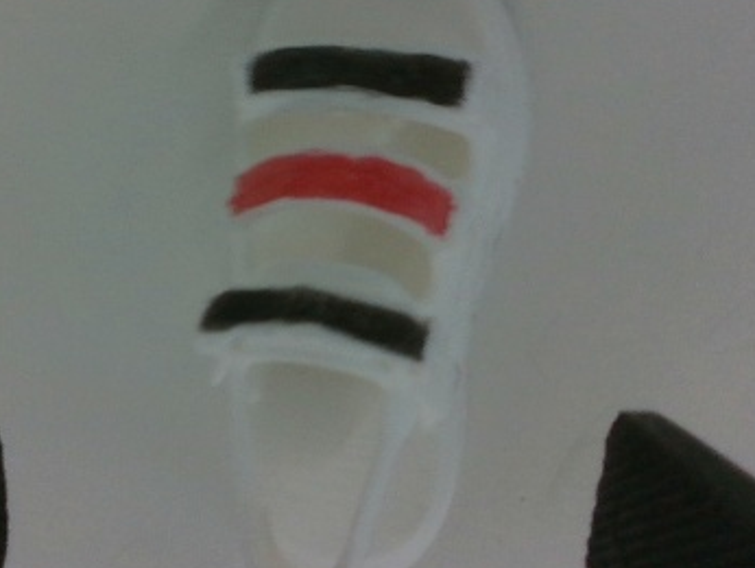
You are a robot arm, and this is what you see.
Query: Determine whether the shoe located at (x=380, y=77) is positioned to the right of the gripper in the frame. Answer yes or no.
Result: yes
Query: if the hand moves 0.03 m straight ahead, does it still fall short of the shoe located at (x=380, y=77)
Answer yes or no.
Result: yes
